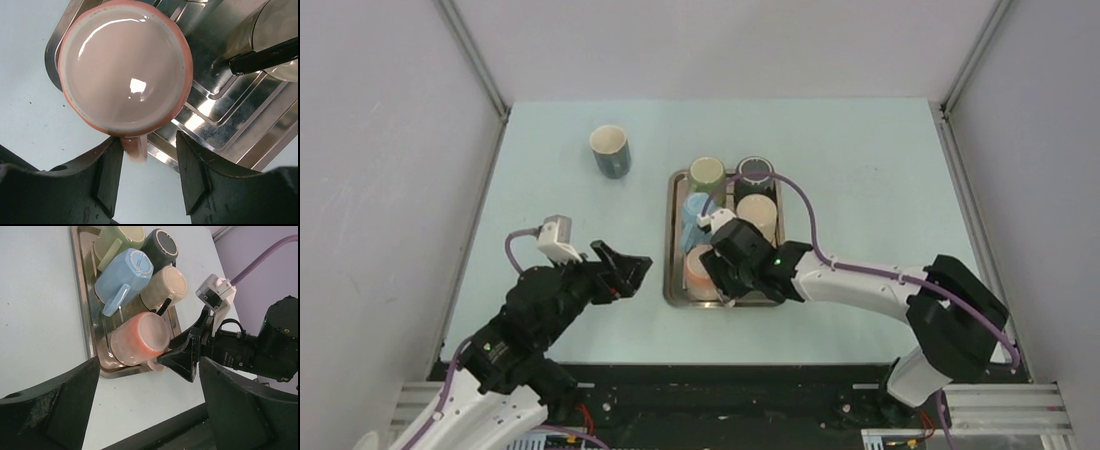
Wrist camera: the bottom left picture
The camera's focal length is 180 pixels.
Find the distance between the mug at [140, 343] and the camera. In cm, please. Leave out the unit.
29.8
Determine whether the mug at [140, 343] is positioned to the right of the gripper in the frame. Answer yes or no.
no
